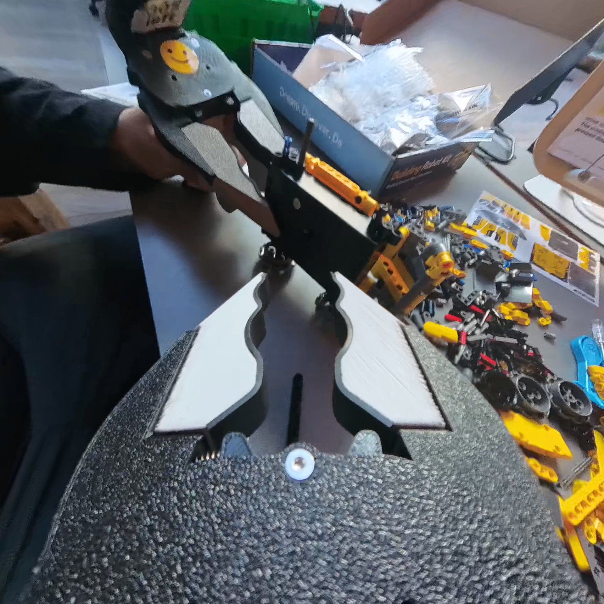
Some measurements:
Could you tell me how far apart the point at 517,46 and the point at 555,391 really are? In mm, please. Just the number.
577
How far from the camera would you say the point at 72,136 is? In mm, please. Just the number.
237
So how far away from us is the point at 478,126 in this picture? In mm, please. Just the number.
392
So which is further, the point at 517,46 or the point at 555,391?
point at 517,46
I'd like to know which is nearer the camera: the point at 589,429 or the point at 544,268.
point at 589,429
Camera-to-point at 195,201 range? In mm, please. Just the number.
287
